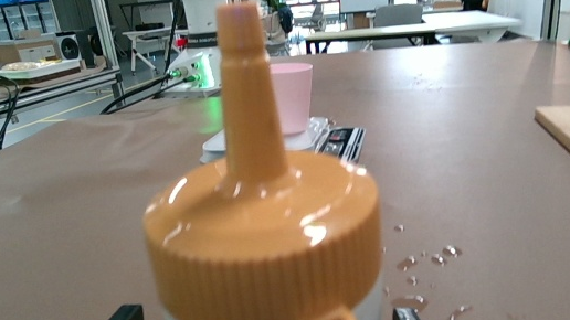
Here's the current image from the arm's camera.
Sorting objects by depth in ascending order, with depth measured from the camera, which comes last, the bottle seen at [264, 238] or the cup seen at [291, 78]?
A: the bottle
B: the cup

B

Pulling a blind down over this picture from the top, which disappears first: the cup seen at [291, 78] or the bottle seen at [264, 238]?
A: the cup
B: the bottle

A

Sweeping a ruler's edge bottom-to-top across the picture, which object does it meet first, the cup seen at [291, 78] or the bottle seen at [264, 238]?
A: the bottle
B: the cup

A

